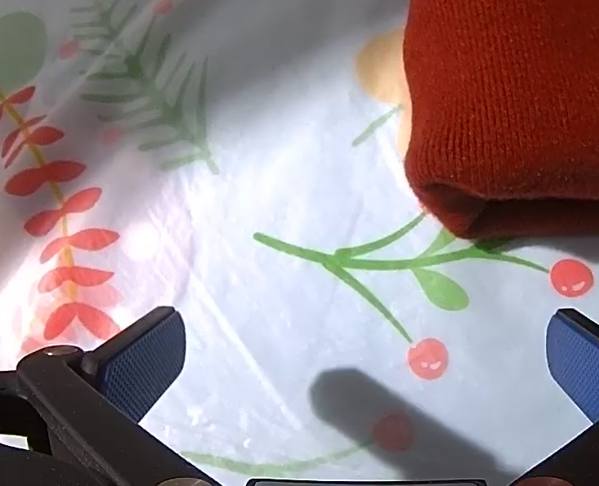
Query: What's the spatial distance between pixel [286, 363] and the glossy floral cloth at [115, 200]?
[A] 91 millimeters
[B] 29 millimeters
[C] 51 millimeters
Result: [A]
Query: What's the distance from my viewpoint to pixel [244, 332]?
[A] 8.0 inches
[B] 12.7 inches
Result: [A]
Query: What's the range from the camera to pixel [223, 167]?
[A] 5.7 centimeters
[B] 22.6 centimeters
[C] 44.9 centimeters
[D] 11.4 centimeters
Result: [B]
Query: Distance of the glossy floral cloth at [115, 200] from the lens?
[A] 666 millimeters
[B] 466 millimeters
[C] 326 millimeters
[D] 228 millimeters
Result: [D]
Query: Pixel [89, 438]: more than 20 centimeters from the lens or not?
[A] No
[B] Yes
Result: [A]
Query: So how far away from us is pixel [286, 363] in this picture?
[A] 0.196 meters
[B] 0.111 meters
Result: [A]
